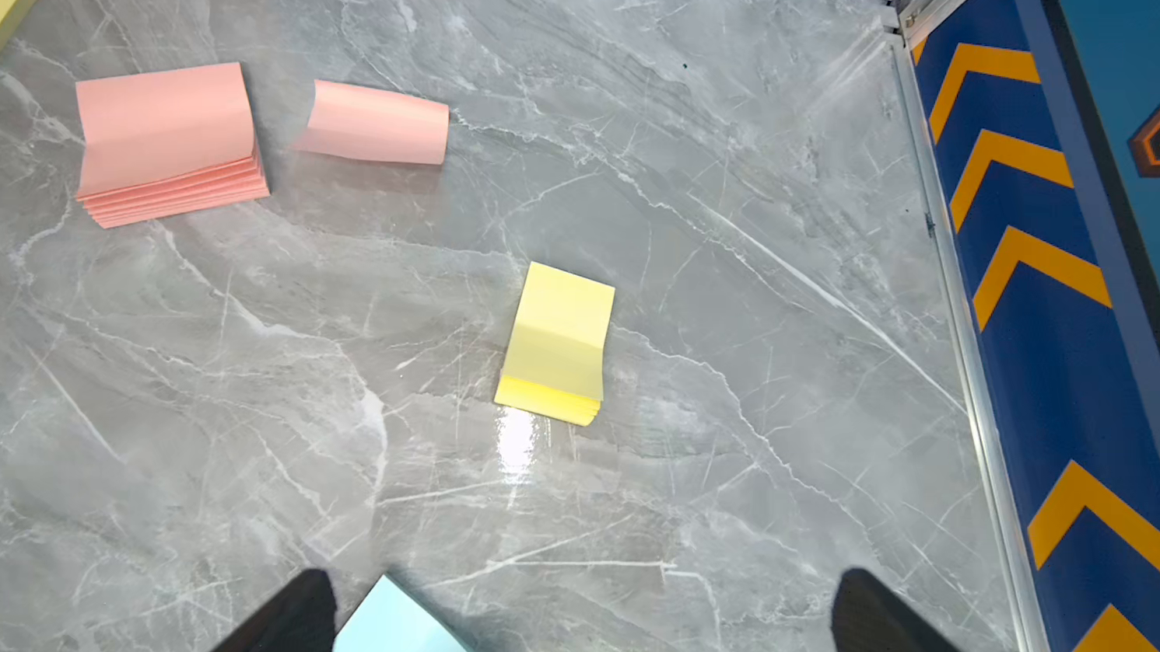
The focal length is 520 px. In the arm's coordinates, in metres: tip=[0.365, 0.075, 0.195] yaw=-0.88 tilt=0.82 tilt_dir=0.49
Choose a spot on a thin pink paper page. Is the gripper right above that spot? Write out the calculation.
Thin pink paper page: pixel (369, 123)
Going straight down, the gripper lands at: (508, 529)
Offset right in the picture ≈ -0.092 m
Offset up in the picture ≈ 0.202 m
Picture right, in the arm's axes = (cos(yaw), sin(yaw)) = (cos(-0.88), sin(-0.88)) = (0.637, -0.771)
Picture up, in the arm's axes = (-sin(yaw), cos(yaw)) = (0.771, 0.637)
Move = offset right * picture right + offset up * picture up = -0.092 * (0.637, -0.771) + 0.202 * (0.771, 0.637) = (0.097, 0.200) m
Goal = tip + move = (0.365, 0.075) + (0.097, 0.200) = (0.462, 0.275) m
Distance to move = sqrt(0.097^2 + 0.200^2) = 0.222 m
Lined up (within 0.02 m)? 0.222 >= 0.02, so no
